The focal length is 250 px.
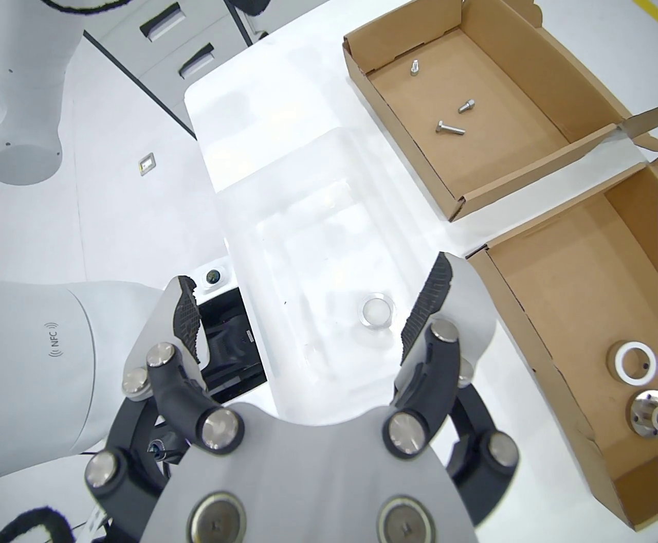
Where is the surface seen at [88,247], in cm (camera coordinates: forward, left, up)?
(149.9, 142.5, 9.3)

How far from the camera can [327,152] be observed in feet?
1.114

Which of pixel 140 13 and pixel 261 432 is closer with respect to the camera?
pixel 261 432

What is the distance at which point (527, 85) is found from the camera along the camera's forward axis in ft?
1.083

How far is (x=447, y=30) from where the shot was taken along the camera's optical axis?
1.269 ft

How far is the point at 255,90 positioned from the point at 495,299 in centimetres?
54.5

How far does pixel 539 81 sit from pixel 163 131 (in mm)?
1820

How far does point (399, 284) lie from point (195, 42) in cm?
96.8

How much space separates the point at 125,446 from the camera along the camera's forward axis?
66 mm

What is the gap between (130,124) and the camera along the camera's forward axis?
161.0cm

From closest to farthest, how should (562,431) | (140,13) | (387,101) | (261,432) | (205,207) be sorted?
(261,432)
(562,431)
(387,101)
(140,13)
(205,207)

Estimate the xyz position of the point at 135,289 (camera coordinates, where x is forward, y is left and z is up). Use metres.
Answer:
(0.364, 0.270, -0.041)

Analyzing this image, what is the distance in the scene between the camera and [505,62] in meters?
0.346

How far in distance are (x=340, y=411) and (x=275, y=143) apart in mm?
440

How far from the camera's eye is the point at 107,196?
60.63 inches

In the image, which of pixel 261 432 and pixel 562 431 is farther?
pixel 562 431

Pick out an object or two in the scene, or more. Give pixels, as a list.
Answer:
- loose ring [376, 310]
- pale collar [635, 362]
- bolt box [401, 139]
- flanged hub [645, 405]

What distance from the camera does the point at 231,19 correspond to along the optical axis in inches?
27.62
